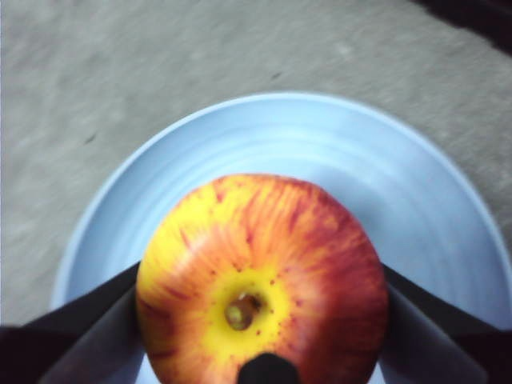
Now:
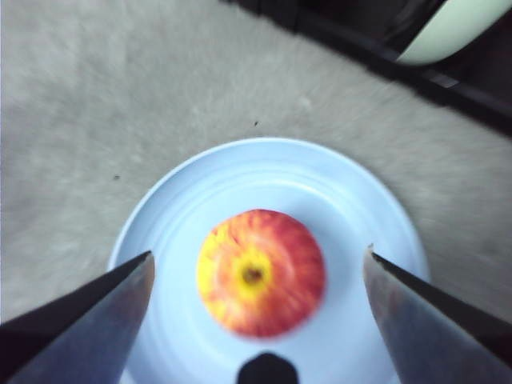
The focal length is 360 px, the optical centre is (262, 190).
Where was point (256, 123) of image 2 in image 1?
[276, 75]
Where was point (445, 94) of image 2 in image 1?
out of view
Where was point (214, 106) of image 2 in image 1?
[222, 52]
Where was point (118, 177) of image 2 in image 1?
[91, 139]
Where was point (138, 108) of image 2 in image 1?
[123, 51]
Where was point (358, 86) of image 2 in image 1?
[417, 32]
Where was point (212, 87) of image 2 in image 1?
[220, 27]
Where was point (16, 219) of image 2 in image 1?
out of view
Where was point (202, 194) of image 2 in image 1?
[200, 166]
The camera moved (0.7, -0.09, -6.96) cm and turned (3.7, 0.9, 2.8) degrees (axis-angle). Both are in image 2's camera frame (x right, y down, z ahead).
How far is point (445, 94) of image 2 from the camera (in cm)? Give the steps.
In image 1: out of view, so can't triangulate
Depth by eye ~ 27.7 cm
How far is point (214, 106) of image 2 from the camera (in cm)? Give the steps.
In image 1: (222, 52)
Lens distortion: small
Corrected for the turn = (222, 52) rotated by (-3.7, -0.9, -2.8) degrees = (211, 80)
Shift in y = 80 - 106 = -26 px
Pixels from centre = 80 - 190 = -110 px
Depth = (focal length * move down - pixels from centre * move ahead) / shift = (360 * (-0.09) - (-110) * (-6.96)) / (-26) = (-32.4 - 765.6) / (-26) = -798 / (-26) = 30.7 cm
